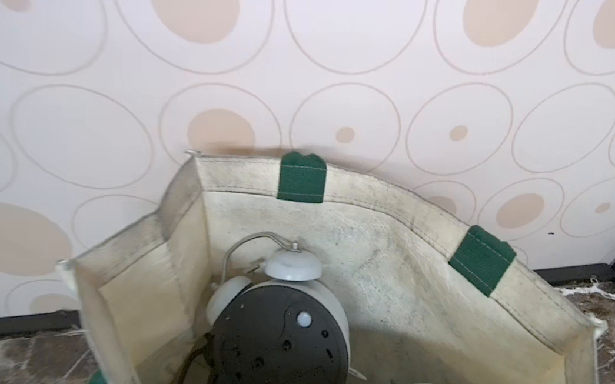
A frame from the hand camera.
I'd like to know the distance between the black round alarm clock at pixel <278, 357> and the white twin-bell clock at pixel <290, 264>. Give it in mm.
Roughly 74 mm.
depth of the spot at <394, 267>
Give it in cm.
Roughly 34.0 cm.
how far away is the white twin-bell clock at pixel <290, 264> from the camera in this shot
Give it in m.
Roughly 0.335 m.
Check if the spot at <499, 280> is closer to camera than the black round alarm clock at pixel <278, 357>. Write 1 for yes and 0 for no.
1
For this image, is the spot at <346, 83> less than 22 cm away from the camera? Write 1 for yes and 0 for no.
0
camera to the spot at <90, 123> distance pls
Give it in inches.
Roughly 13.7 in.
